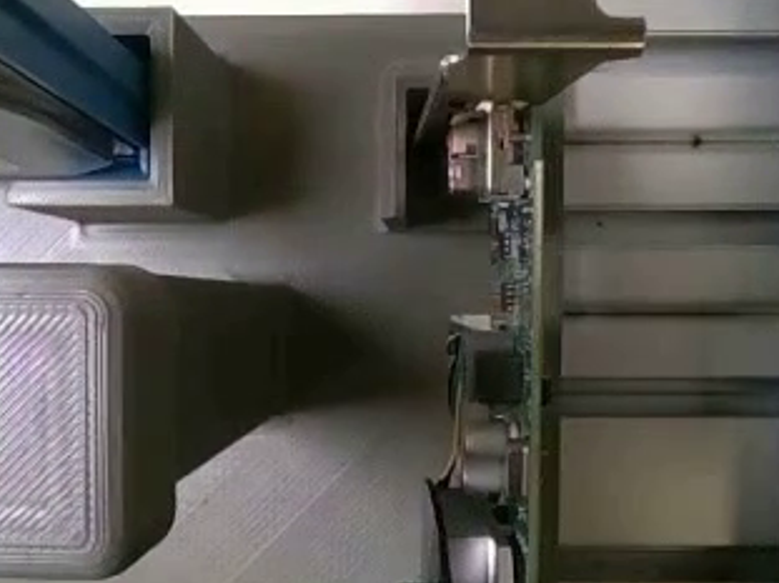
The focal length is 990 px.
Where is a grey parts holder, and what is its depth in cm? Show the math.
Location: (26, 404)
Opposite edges: (58, 266), (58, 576)
Size in the image = 576 - 266 = 310 px
True size ≈ 2.8 cm
Depth = focal length × true size / size in the image = 990 × 2.8 / 310 = 8.9 cm
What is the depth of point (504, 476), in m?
0.157
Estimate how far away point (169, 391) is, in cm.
10.2
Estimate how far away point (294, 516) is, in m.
0.229
